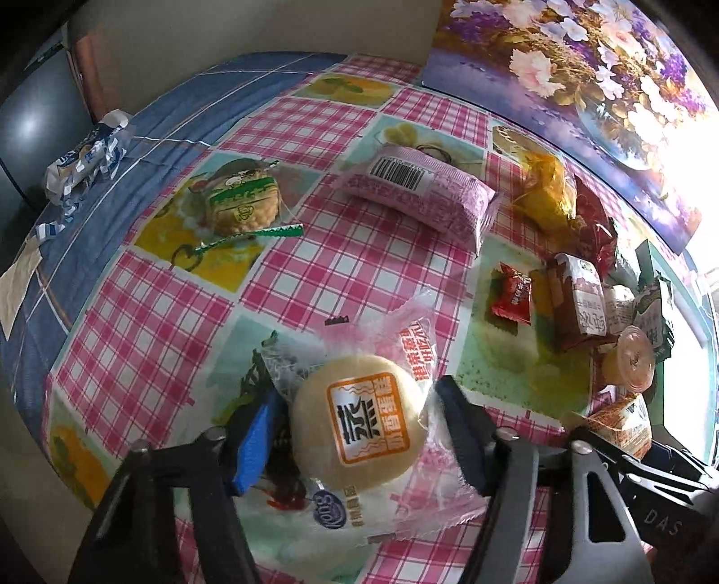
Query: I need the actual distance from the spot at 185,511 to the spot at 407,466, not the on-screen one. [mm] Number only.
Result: 121
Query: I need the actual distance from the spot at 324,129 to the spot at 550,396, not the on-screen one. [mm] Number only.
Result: 292
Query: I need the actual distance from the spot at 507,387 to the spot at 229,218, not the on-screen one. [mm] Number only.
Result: 196
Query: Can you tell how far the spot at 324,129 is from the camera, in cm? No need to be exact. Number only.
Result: 23
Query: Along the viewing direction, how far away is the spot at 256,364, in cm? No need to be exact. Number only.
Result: 14
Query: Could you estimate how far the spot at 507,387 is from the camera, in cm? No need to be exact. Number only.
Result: 14
